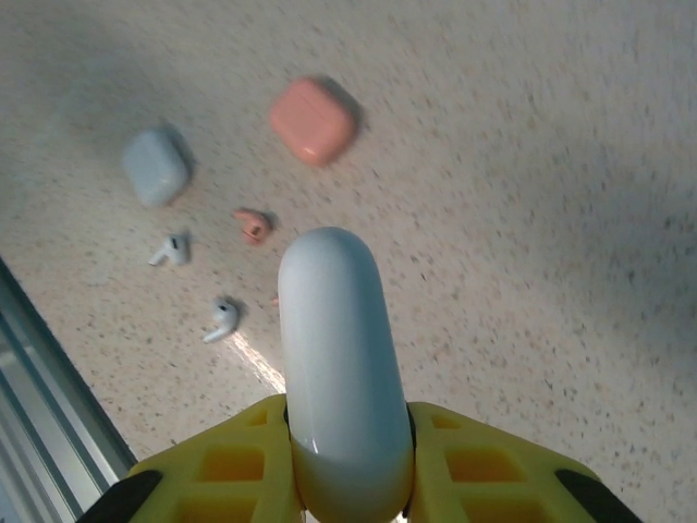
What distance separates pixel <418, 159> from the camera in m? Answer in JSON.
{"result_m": 0.260}
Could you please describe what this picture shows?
A yellow gripper holds a smooth white rounded object above a speckled surface with a pink case, a pale case and some small white and pink earbuds on it.
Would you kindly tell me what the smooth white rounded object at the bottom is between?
The yellow gripper fingers.
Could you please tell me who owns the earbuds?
I'm sorry, but I can't tell from the photo who owns them.
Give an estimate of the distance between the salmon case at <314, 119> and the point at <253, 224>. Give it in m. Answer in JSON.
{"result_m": 0.078}
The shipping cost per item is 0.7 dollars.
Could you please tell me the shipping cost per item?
The shipping cost is 0.7 dollars per item.
